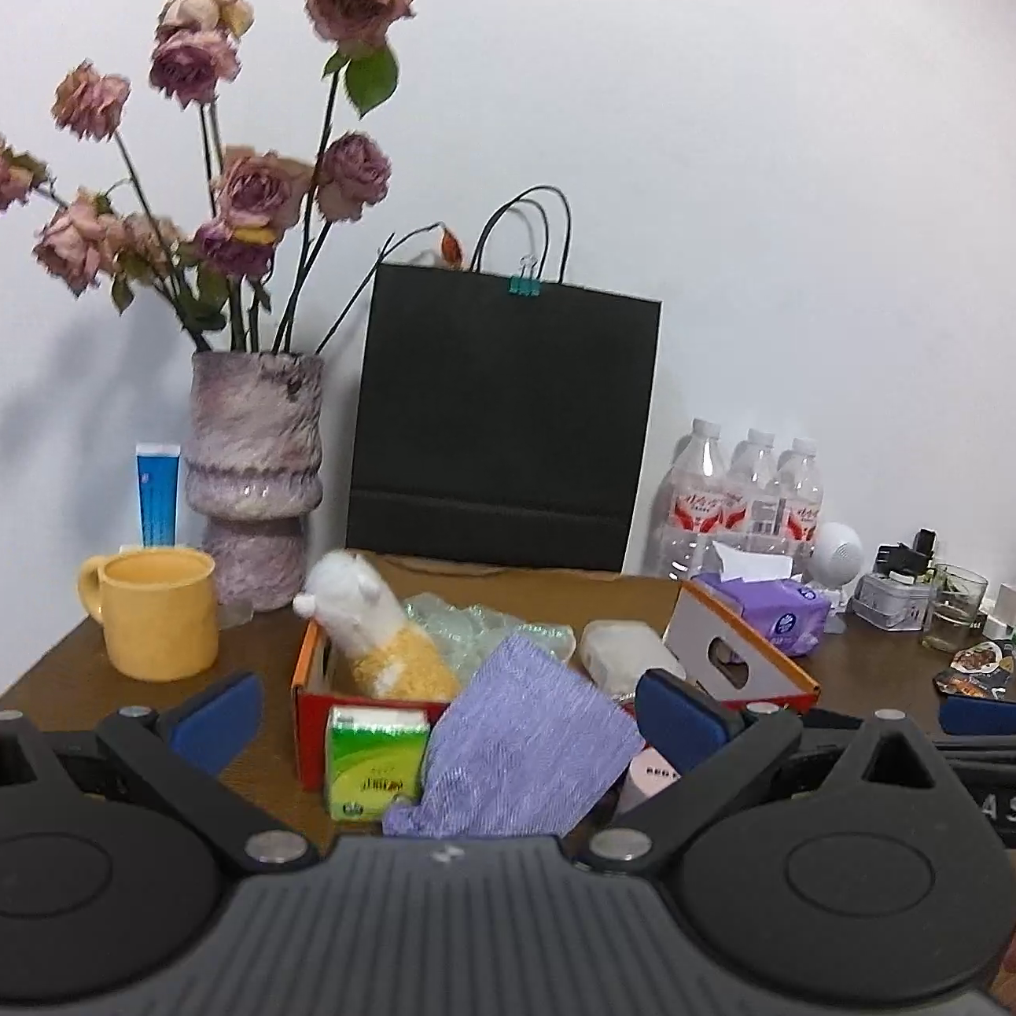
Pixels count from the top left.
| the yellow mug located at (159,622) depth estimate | 38.2 cm |
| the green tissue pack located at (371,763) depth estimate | 27.6 cm |
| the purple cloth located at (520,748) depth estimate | 27.2 cm |
